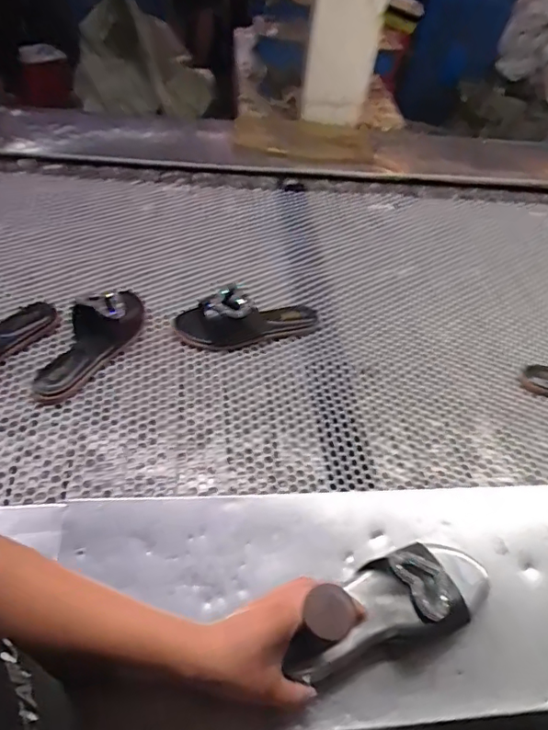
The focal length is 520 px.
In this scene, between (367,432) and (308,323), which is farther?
(308,323)

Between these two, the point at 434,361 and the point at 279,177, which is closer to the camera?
the point at 434,361

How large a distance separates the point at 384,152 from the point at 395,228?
0.315 m

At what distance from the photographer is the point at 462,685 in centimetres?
50.4

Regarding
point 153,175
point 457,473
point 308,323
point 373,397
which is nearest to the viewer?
point 457,473

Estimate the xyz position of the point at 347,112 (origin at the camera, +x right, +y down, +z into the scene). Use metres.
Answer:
(0.199, -0.686, 1.413)

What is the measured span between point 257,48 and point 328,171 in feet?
2.163

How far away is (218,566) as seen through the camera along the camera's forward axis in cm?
55.8

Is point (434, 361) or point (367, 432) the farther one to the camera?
point (434, 361)

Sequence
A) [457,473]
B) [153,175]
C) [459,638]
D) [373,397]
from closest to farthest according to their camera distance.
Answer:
[459,638] < [457,473] < [373,397] < [153,175]

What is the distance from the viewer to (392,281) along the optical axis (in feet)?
3.442

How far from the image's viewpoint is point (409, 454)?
732 millimetres

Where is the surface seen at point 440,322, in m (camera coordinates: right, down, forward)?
(0.305, -0.078, 0.944)

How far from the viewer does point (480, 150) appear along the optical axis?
1.312m

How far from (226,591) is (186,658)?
11.3 cm

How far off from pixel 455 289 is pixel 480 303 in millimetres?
57

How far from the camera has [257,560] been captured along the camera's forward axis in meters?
0.568

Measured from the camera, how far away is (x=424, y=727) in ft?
1.572

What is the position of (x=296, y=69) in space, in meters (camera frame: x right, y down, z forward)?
(0.073, -0.948, 1.671)

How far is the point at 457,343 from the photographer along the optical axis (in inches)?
35.60

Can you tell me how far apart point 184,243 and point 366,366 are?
56.7 centimetres

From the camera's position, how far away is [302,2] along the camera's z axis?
5.131 ft

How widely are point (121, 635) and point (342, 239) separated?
0.922 meters
